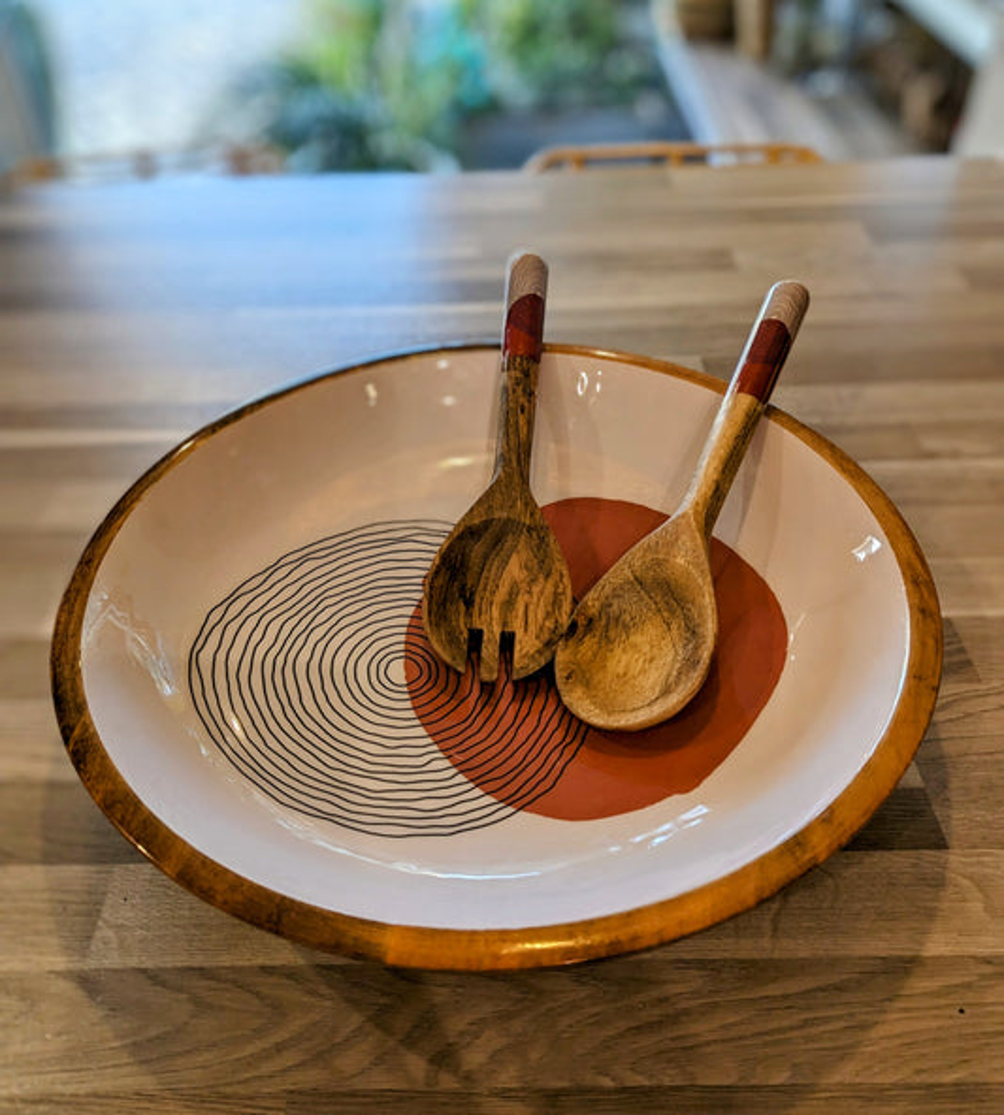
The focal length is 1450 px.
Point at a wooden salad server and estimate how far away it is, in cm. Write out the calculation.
Position in the image: (671, 565)
Edges: (603, 727), (799, 283)
Apparent size = sqrt((799 - 603)^2 + (727 - 283)^2) = 485 px
Physical size ≈ 21.3 cm
Distance = focal length * physical size / apparent size = 1450 * 21.3 / 485 = 63.7 cm
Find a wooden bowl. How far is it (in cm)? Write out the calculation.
Position in the image: (445, 769)
Edges: (53, 671), (935, 671)
Apparent size = 935 - 53 = 882 px
Physical size ≈ 37.0 cm
Distance = focal length * physical size / apparent size = 1450 * 37.0 / 882 = 60.8 cm
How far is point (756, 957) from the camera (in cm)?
58.6
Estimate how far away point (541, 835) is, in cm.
57.4
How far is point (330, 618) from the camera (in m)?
0.660
